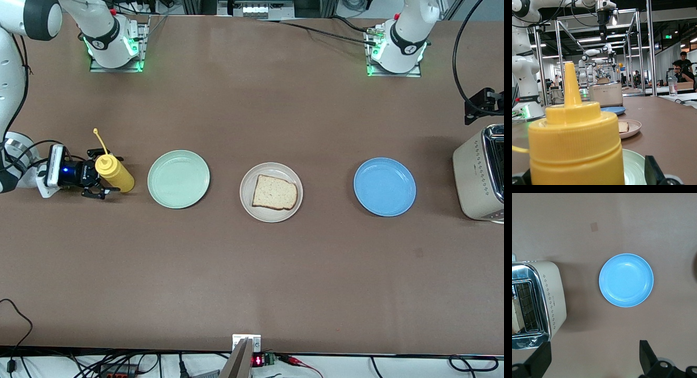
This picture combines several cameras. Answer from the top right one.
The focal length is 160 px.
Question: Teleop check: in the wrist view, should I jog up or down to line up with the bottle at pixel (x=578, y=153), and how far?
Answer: A correction of 1.6in up.

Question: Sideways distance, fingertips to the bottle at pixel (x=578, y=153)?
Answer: 0.3in to the left to line up with the bottle at pixel (x=578, y=153).

